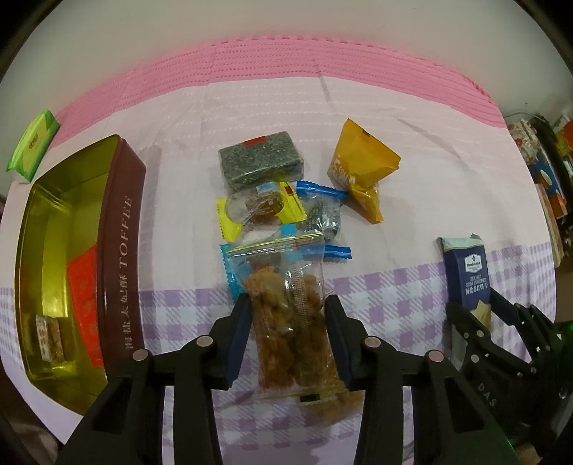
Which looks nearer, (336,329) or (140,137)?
(336,329)

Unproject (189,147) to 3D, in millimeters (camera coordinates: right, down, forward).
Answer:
(-88, -85, 173)

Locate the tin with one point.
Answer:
[118,250]

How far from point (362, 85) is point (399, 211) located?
0.566 ft

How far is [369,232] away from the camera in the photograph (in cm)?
15.5

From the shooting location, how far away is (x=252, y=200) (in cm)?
13.7

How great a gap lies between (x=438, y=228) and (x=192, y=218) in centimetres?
20.4

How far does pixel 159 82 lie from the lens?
20.8cm

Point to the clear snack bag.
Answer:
[286,311]

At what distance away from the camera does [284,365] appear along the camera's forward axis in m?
0.106

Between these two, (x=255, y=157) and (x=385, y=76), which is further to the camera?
(x=385, y=76)

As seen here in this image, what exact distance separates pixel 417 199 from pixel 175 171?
0.693 feet

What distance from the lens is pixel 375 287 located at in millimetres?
144

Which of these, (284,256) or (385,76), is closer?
(284,256)

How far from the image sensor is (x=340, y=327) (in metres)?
0.085

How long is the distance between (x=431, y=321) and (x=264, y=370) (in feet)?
0.422

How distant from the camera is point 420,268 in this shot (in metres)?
0.148

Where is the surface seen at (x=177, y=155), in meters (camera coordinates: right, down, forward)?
(-0.099, -0.077, 0.171)

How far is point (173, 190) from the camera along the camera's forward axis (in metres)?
0.161
